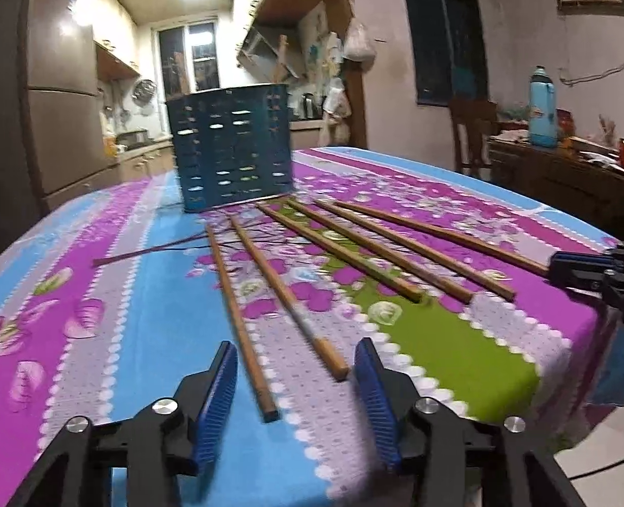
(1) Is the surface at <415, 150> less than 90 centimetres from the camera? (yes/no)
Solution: No.
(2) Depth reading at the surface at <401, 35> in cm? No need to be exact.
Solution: 143
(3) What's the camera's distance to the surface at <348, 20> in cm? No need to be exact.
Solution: 131
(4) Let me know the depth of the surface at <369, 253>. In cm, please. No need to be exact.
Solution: 23
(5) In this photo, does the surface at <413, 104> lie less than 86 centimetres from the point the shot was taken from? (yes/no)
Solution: No.
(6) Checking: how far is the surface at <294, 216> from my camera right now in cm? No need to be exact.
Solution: 31
